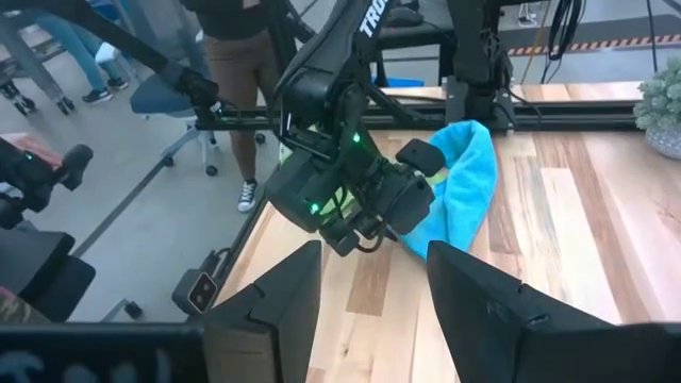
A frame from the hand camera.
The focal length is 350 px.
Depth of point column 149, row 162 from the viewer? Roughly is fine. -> Roughly 237 centimetres from the viewpoint.
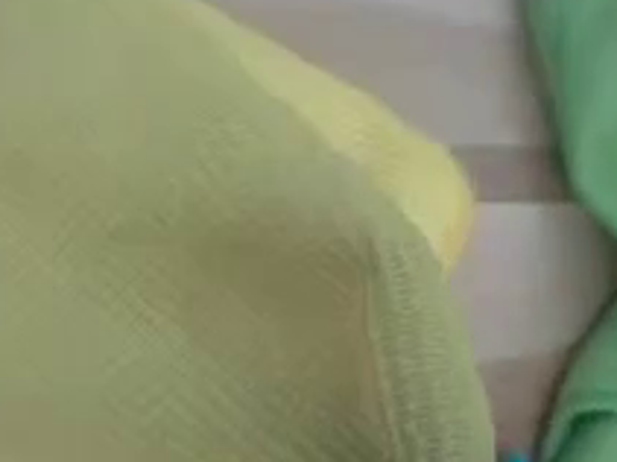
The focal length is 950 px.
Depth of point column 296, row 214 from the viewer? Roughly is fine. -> Roughly 13 centimetres from the viewpoint.
